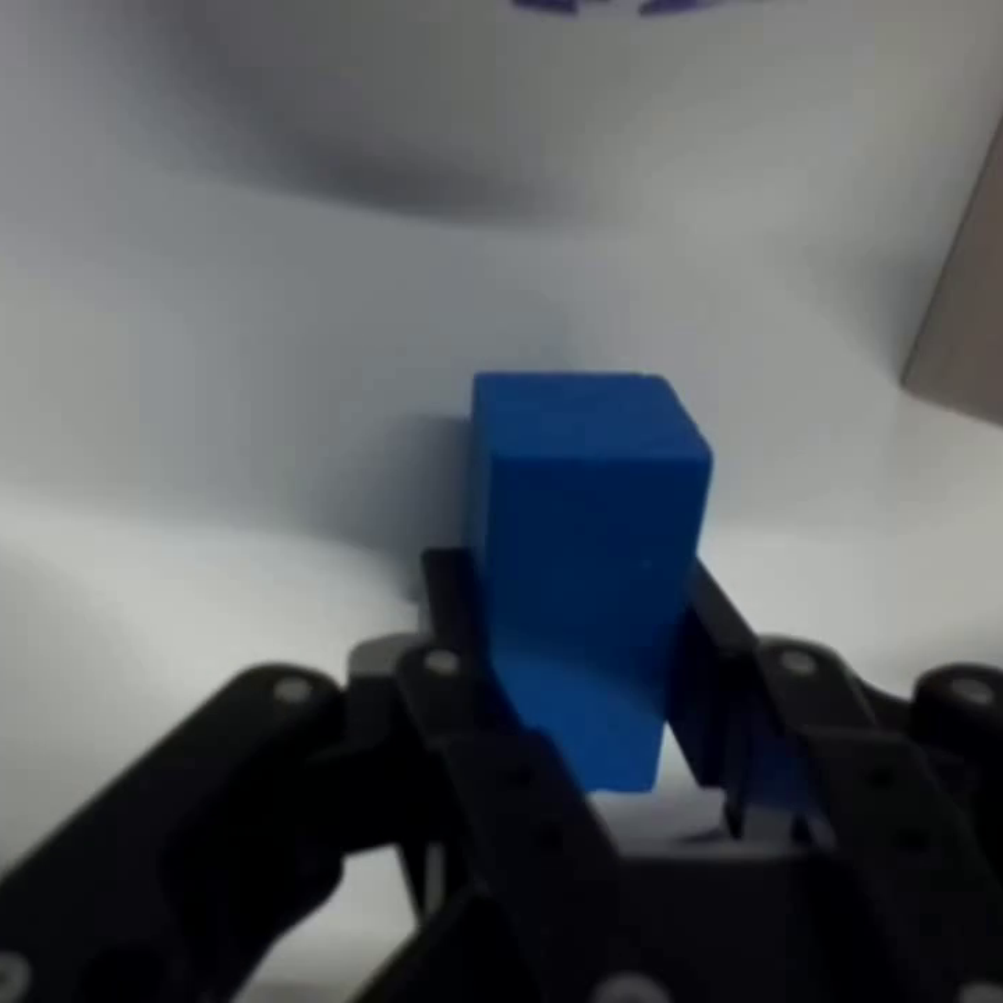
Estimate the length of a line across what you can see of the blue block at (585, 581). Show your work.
Physical span ≈ 2.9 cm
Opposite edges: (478, 577), (688, 586)
Span in the image = √((688 − 478)² + (586 − 577)²) = 210 px
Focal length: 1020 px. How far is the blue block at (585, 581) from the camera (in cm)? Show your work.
Distance from the camera = focal length × physical span / span in the image = 1020 × 2.9 / 210 = 14.1 cm
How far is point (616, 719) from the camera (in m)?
0.156
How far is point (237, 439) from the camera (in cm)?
18.0
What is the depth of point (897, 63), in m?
0.171
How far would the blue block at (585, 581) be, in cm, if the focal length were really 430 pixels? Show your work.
Distance from the camera = focal length × physical span / span in the image = 430 × 2.9 / 210 = 5.9 cm
